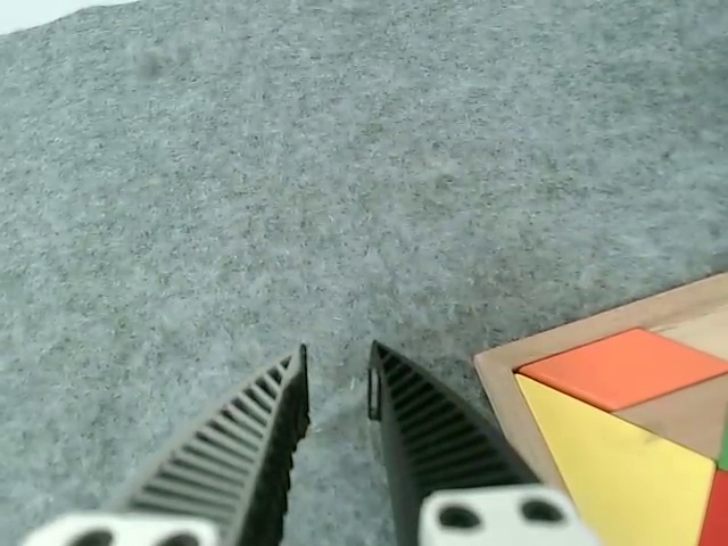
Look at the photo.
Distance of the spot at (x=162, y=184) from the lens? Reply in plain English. Around 23.0 cm.
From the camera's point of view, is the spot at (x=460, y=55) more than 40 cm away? no
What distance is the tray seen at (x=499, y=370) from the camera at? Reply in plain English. Close to 16.8 cm.
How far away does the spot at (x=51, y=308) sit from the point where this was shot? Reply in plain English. It's about 20.9 cm away.
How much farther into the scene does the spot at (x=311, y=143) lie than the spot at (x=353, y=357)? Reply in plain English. 4.0 cm, approximately.
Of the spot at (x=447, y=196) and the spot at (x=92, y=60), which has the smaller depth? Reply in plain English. Should be the spot at (x=447, y=196).
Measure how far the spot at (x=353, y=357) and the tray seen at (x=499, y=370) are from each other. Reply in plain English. Around 5.2 cm, point to point.
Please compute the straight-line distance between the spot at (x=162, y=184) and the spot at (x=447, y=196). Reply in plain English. I'd say 12.5 cm.
